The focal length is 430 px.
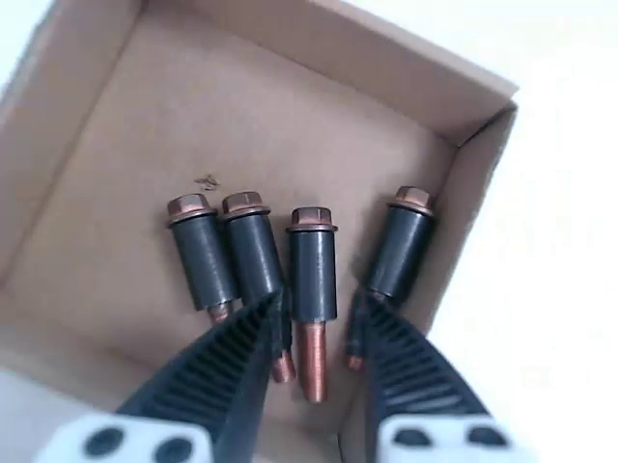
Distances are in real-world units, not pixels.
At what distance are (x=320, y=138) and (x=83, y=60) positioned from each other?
9.6 cm

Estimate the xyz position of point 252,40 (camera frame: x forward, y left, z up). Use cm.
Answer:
(18.8, 2.9, 8.2)

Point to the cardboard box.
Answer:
(194, 116)

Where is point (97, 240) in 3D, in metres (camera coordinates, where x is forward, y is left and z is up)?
(0.179, 0.091, -0.004)

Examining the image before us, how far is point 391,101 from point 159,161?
0.332ft

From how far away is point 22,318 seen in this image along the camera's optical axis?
6.68 inches

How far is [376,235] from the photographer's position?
187mm

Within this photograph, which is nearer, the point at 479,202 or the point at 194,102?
the point at 479,202

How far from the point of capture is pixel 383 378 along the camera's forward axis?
0.091m

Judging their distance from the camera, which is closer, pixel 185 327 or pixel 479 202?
pixel 479 202

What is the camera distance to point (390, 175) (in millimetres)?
190

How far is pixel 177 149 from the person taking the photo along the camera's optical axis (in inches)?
7.24

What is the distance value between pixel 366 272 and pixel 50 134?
135mm

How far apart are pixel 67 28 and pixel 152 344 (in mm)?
122

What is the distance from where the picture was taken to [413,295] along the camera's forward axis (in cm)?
16.8

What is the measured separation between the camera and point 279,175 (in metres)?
0.186

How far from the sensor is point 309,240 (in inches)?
6.57
